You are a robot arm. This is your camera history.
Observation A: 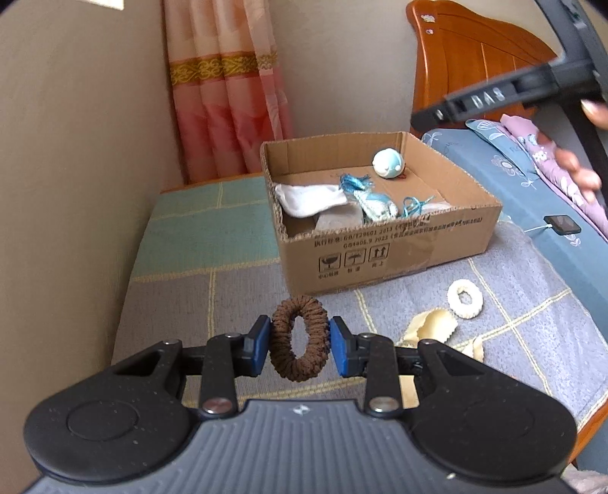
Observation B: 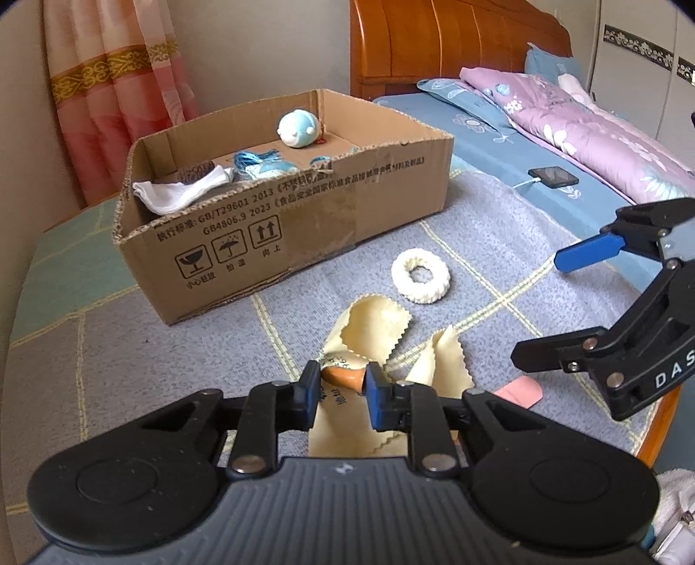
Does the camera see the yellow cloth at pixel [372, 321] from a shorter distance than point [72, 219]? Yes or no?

Yes

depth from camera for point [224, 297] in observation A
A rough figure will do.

287 millimeters

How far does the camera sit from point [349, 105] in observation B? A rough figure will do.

340 millimeters

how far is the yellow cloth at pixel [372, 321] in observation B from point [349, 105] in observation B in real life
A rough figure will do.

284 millimeters

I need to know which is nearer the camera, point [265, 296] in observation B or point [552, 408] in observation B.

Point [552, 408] in observation B

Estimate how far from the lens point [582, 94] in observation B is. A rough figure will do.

1045 millimeters

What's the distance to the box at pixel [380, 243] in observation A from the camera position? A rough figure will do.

253 millimeters

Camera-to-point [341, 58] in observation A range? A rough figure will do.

962 millimeters

